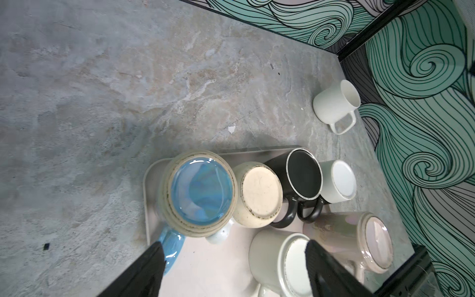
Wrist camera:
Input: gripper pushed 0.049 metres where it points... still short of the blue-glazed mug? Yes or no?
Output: Yes.
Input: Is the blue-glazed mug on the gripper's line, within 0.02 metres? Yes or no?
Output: No.
